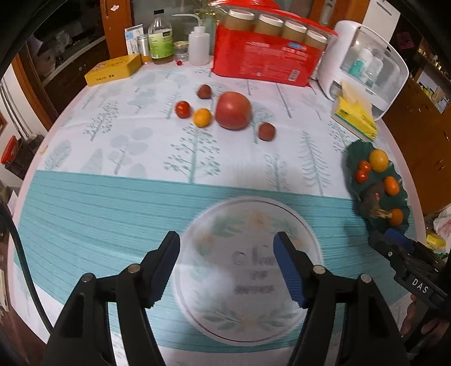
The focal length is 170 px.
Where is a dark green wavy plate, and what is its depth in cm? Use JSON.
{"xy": [359, 150], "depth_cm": 29.9}
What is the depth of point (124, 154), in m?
0.257
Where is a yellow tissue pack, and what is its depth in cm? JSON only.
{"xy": [119, 67], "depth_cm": 34.4}
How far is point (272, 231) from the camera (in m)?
0.224
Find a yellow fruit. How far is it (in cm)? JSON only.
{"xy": [202, 116], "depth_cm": 27.4}
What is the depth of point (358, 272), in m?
0.199
